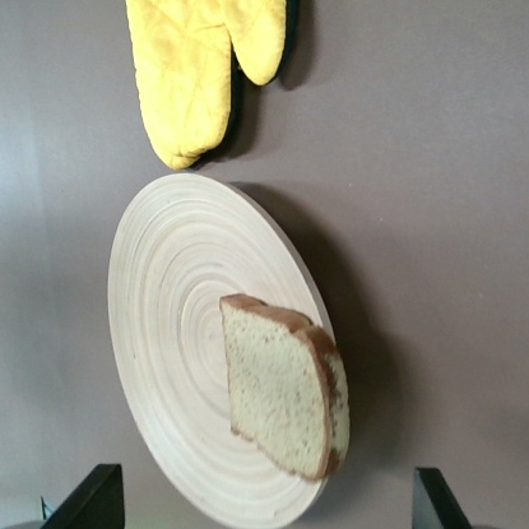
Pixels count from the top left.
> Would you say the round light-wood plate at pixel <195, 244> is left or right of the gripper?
left
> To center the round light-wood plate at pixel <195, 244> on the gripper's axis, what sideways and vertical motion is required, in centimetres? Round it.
left: 8 centimetres, then up: 8 centimetres
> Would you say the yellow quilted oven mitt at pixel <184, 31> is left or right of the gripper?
left
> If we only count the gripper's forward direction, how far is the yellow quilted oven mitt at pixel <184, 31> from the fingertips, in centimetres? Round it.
23 centimetres
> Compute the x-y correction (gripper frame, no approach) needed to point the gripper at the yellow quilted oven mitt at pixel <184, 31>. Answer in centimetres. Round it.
left: 8 centimetres, then up: 23 centimetres
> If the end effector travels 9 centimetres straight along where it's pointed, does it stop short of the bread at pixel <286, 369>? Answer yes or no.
yes
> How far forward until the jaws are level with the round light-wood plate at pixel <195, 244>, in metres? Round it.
0.27 metres
